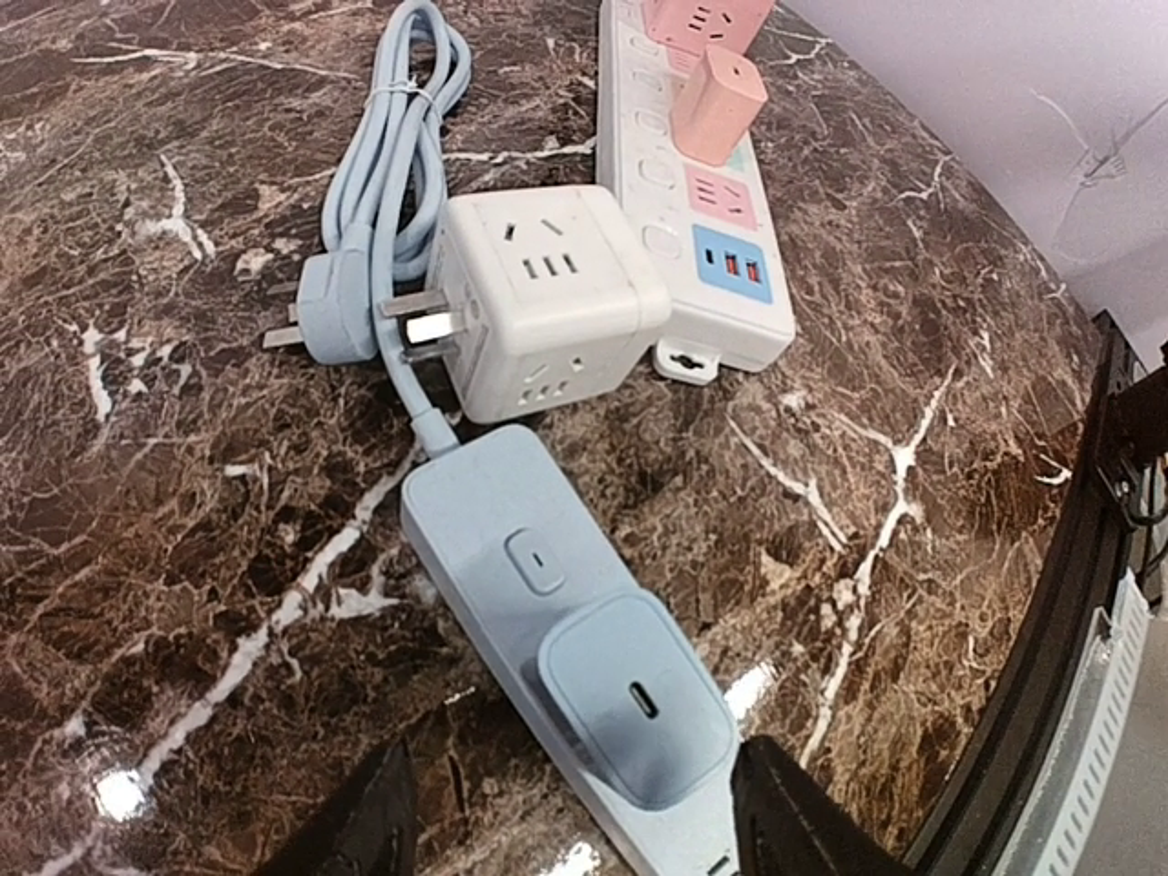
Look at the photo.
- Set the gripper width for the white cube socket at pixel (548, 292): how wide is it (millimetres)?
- 73 mm
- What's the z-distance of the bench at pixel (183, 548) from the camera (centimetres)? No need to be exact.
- 16 cm
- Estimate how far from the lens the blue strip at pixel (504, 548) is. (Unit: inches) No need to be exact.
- 6 in
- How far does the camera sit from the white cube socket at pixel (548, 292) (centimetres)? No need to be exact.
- 17 cm
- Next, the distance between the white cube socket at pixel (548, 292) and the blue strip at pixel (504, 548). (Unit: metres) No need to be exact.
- 0.07 m
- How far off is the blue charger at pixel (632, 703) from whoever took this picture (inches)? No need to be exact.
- 4 in
